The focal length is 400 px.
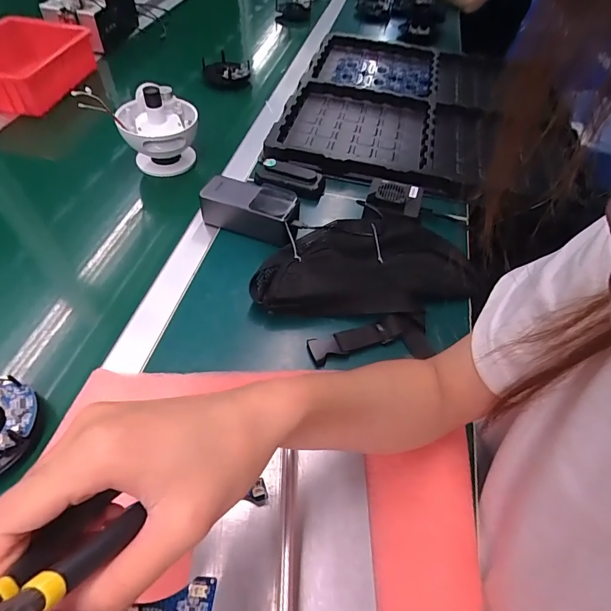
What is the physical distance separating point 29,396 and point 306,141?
56.8cm

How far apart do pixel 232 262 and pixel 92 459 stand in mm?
403

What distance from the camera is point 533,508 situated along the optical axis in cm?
27.6

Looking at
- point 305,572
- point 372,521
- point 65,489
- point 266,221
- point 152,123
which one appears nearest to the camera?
point 65,489

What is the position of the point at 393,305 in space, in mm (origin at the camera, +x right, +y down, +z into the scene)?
(106, 0, 484)

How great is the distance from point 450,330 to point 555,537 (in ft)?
0.864

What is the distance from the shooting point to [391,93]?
0.841 metres

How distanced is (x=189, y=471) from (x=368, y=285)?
0.367 m

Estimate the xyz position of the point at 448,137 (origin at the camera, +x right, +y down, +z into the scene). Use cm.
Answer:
(25.9, -30.3, 72.4)

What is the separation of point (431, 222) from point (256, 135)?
0.370m

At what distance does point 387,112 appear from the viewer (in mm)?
806

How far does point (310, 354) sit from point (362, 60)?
82.1 cm

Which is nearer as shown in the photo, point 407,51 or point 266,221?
point 266,221

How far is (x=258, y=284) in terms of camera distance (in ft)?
1.574

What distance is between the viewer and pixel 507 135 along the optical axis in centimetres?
77.3

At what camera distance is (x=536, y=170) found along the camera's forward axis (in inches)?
30.18

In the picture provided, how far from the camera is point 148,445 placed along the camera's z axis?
16.1 centimetres

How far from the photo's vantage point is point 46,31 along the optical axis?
2.799 feet

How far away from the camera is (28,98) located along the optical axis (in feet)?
2.331

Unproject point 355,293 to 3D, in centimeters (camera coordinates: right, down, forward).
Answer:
(6.0, -1.4, 48.5)

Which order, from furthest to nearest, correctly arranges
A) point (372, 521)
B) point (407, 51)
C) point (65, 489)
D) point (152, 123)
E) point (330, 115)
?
1. point (407, 51)
2. point (330, 115)
3. point (152, 123)
4. point (372, 521)
5. point (65, 489)

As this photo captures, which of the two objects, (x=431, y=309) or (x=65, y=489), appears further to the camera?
(x=431, y=309)

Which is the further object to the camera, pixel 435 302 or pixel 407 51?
pixel 407 51
